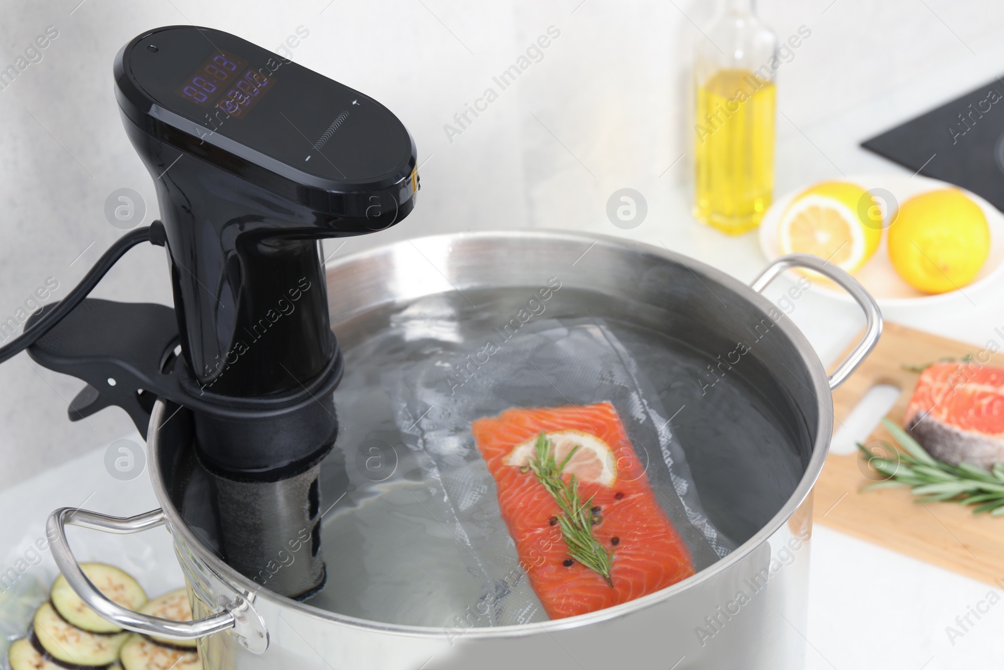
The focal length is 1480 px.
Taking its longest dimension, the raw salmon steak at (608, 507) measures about thirteen centimetres.
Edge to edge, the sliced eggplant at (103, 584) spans six centimetres.
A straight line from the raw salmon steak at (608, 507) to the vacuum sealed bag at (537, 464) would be five centimetres long.
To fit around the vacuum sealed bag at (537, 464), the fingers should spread eighteen centimetres.
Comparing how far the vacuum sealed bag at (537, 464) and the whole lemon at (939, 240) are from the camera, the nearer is the vacuum sealed bag.
